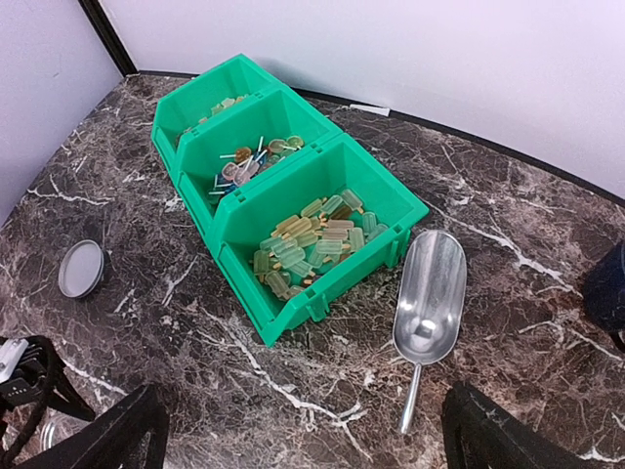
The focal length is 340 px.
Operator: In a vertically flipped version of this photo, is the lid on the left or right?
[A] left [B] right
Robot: A
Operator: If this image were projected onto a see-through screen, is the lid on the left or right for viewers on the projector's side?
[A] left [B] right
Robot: A
